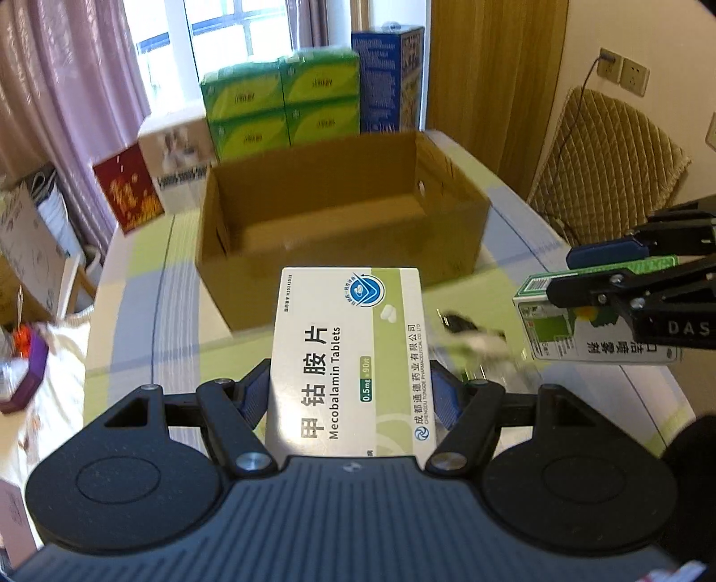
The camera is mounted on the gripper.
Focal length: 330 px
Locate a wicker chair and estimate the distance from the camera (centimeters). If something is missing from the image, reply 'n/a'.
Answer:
[604, 161], 66 cm
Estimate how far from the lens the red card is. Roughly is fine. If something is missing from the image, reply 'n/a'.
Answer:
48 cm
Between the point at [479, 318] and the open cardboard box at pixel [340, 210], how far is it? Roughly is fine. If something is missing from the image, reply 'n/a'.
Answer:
28 cm
